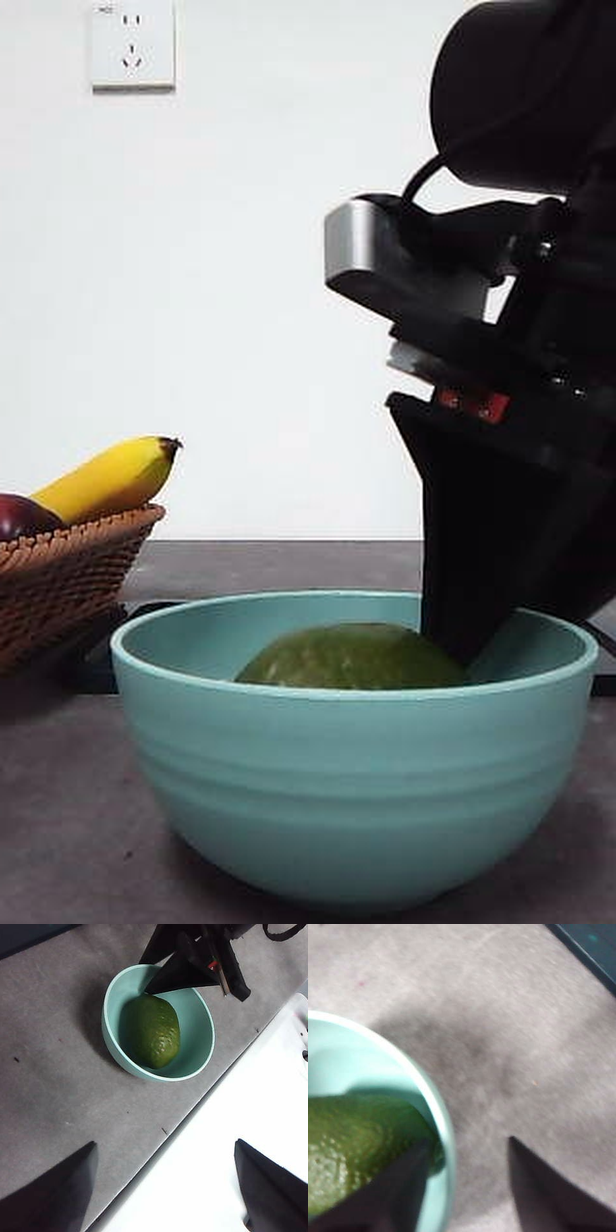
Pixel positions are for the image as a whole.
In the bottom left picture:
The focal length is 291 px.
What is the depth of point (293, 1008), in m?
0.488
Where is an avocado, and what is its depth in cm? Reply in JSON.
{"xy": [151, 1030], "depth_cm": 27.8}
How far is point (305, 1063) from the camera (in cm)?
46.4
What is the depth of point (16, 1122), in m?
0.248
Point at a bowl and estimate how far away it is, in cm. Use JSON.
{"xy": [204, 1062], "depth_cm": 28.2}
